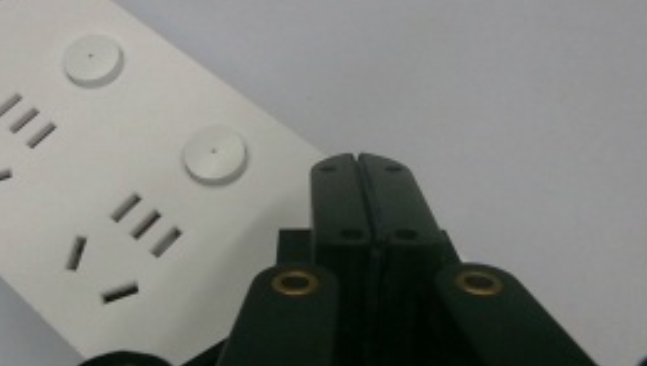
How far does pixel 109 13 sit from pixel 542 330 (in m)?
0.131

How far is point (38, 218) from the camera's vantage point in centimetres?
11.8

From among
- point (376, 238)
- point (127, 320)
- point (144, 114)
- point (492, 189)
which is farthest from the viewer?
point (492, 189)

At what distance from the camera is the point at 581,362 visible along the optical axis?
6.0 centimetres

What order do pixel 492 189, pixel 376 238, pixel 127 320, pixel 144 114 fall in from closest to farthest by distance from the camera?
pixel 376 238 → pixel 127 320 → pixel 144 114 → pixel 492 189

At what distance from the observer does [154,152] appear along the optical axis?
127mm

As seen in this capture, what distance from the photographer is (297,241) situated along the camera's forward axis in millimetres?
94

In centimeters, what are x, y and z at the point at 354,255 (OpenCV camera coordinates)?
(0.5, 1.1, 8.2)

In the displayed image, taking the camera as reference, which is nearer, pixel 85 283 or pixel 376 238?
pixel 376 238

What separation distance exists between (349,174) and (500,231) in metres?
0.068

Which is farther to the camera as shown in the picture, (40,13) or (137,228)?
(40,13)

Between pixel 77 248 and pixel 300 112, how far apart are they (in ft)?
0.259

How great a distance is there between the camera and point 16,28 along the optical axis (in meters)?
0.142

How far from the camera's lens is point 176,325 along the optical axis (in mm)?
109

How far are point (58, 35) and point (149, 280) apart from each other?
73 millimetres

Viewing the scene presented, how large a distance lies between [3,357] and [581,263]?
157 mm

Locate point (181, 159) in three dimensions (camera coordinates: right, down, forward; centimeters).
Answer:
(-3.3, -0.5, 12.6)

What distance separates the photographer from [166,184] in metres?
0.123

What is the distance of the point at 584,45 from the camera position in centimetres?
18.4

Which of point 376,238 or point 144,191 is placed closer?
point 376,238

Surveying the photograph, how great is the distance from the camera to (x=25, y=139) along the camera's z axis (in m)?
0.127

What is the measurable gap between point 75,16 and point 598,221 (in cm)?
15.6

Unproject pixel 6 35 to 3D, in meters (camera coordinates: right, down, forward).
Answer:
(-0.082, -0.038, 0.140)
